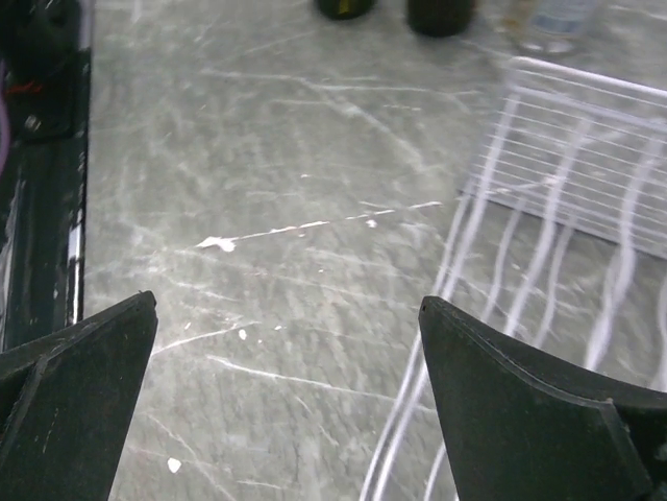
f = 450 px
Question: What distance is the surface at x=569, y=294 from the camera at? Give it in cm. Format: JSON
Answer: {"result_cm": 36.7}

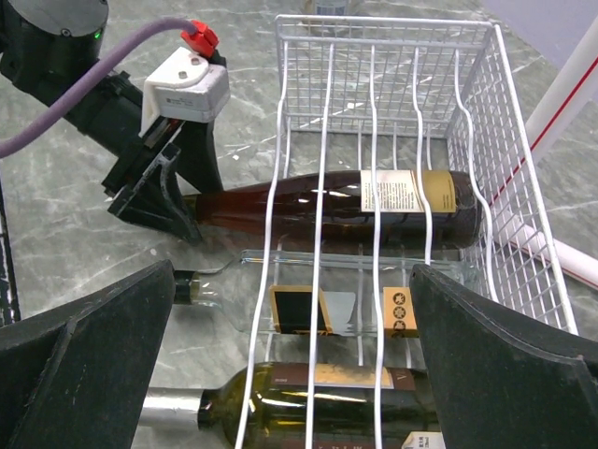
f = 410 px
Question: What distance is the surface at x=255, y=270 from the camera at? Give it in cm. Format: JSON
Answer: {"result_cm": 32.0}

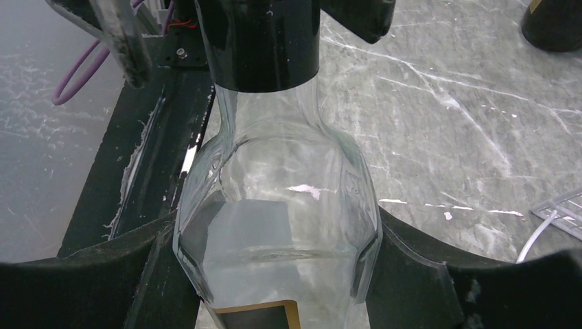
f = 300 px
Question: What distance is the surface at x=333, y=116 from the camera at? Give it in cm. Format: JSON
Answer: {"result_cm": 32.2}

